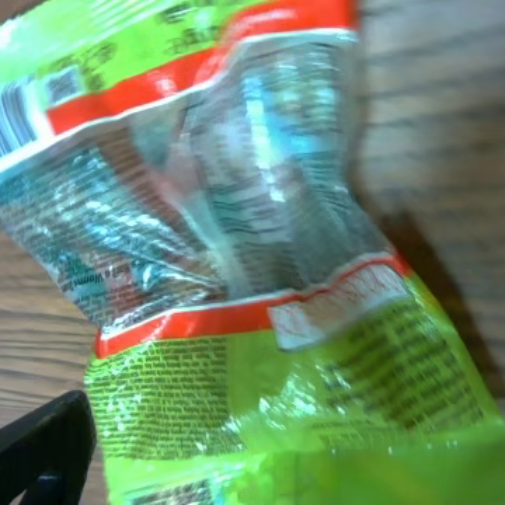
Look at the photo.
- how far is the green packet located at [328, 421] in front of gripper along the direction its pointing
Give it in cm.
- 1.8 cm
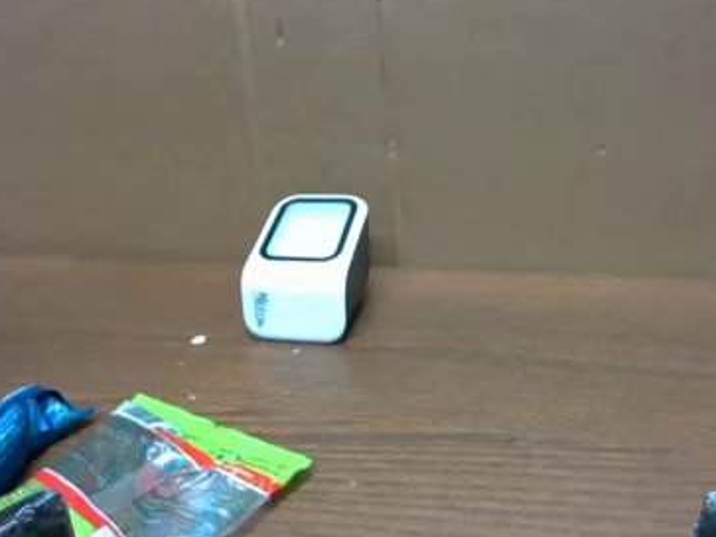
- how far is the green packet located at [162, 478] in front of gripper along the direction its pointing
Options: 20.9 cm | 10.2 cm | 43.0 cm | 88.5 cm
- 20.9 cm
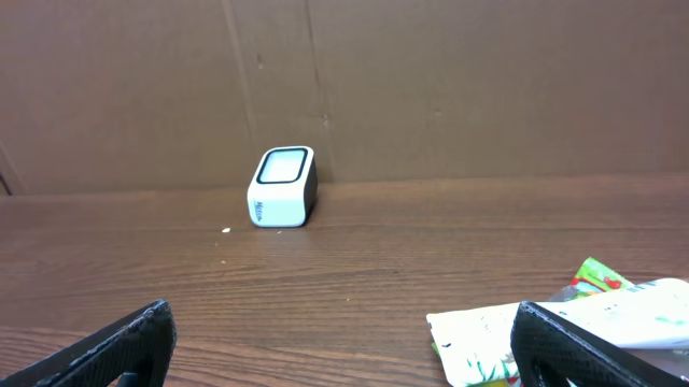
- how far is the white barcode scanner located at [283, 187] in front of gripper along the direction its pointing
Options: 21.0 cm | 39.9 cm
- 39.9 cm
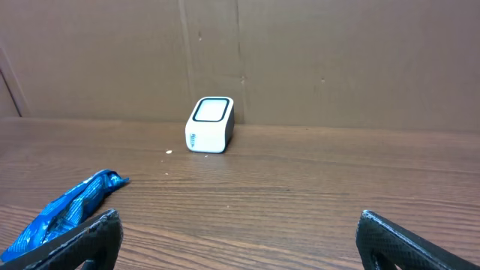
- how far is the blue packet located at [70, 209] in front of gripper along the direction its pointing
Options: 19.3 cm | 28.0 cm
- 19.3 cm
